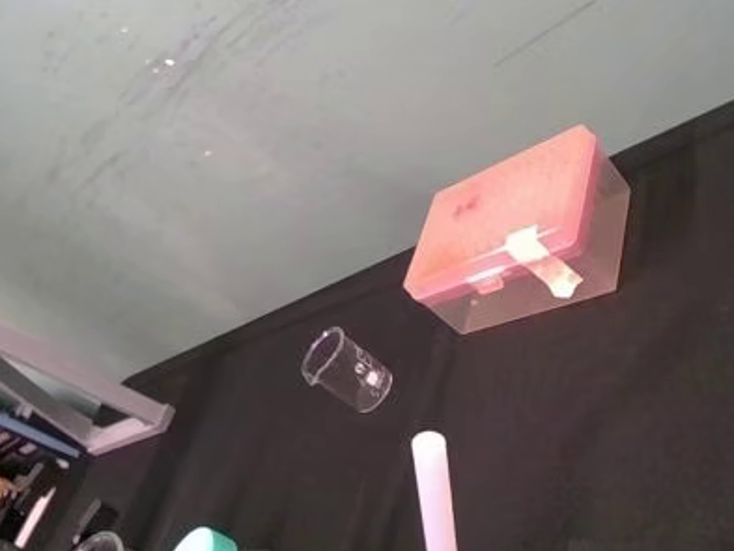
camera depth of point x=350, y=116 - 0.87 metres
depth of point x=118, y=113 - 0.97 metres
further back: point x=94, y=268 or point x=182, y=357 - point x=94, y=268
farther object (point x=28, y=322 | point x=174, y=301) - point x=28, y=322
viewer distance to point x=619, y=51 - 0.72 metres
